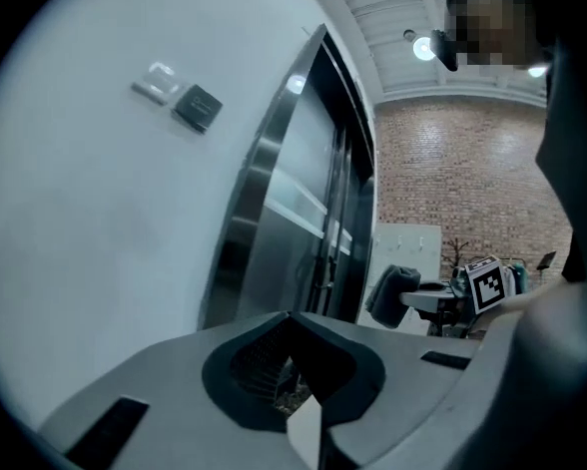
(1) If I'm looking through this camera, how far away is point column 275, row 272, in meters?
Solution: Close to 0.73m.
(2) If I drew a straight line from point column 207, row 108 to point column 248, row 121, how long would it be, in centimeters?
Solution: Looks like 11cm.
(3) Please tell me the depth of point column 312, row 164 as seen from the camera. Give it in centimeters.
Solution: The camera is 95cm from point column 312, row 164.
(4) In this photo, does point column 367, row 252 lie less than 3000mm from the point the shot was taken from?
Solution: yes
